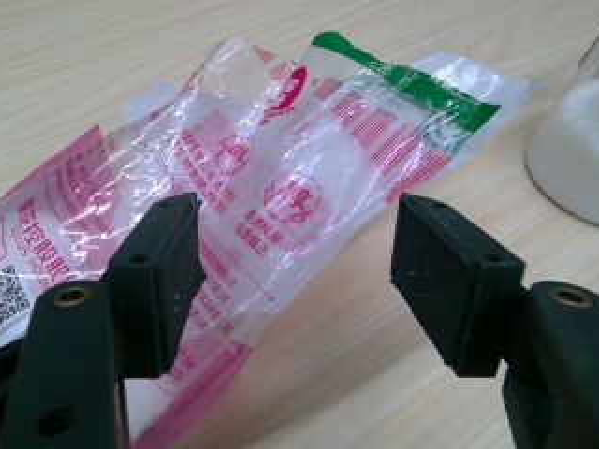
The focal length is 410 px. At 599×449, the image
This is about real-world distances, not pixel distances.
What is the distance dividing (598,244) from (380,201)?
0.143 m

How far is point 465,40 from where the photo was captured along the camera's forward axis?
31.7 cm

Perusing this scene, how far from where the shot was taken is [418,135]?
142mm

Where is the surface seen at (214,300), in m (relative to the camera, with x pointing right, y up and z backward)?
(-0.029, -0.026, -0.135)

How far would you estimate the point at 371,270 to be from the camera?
19.6 centimetres

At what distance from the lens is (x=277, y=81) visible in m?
0.172

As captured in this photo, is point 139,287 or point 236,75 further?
point 236,75

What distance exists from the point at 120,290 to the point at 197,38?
28.3cm

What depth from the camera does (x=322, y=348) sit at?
0.565 ft

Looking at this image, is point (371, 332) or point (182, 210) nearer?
point (182, 210)

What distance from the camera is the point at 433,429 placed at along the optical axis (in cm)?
15.7

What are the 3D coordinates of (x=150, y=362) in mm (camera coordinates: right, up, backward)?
(-29, -27, -78)

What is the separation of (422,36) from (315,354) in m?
0.263

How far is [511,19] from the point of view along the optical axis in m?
0.338

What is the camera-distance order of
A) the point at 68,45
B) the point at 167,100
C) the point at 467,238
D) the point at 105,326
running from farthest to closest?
1. the point at 68,45
2. the point at 167,100
3. the point at 467,238
4. the point at 105,326

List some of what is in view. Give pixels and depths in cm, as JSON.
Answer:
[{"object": "bag", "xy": [249, 178], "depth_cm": 15.1}]

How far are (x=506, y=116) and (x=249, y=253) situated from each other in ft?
0.309

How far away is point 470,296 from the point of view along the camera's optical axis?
0.080 metres
